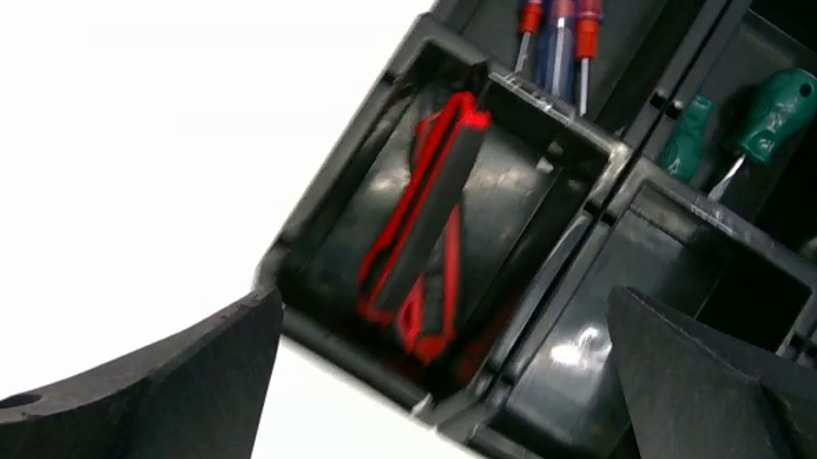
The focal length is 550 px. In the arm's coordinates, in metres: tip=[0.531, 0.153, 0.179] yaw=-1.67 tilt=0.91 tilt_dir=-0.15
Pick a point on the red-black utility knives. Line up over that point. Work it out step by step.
Red-black utility knives: at (430, 227)
Going straight down, the gripper lands at: (426, 276)
Offset right in the picture ≈ 0.001 m
Offset up in the picture ≈ 0.026 m
Picture right, in the arm's axes = (cos(yaw), sin(yaw)) = (cos(-1.67), sin(-1.67)) = (-0.099, -0.995)
Picture up, in the arm's axes = (-sin(yaw), cos(yaw)) = (0.995, -0.099)
Move = offset right × picture right + offset up × picture up = 0.001 × (-0.099, -0.995) + 0.026 × (0.995, -0.099) = (0.026, -0.004) m
Goal = tip + move = (0.531, 0.153) + (0.026, -0.004) = (0.557, 0.149) m
Distance to move = √(0.026² + (-0.004)²) = 0.026 m
Lined up to begin with (within 0.02 m)? 0.026 ≥ 0.02, so no
